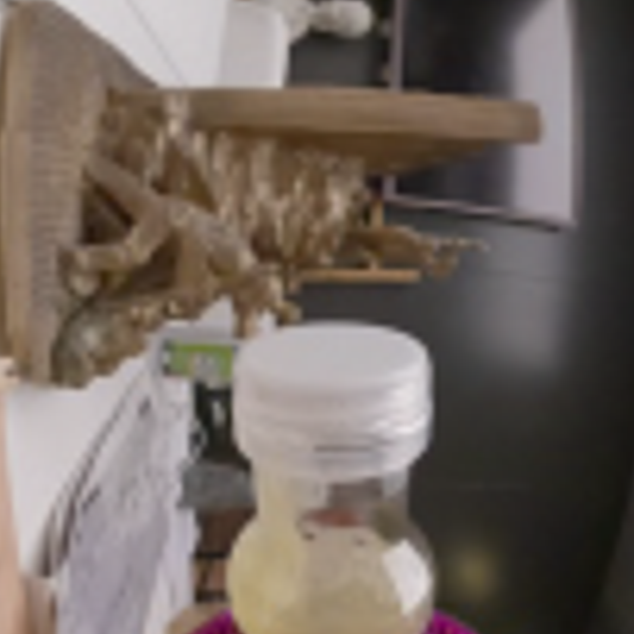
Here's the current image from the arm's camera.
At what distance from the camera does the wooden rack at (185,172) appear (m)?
0.421 meters
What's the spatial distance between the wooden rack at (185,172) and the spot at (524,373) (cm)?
235.6 centimeters
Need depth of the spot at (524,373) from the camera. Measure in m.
2.477 meters
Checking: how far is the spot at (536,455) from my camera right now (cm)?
251.6 centimeters
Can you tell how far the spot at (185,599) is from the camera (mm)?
881 millimeters
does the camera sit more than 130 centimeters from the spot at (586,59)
yes
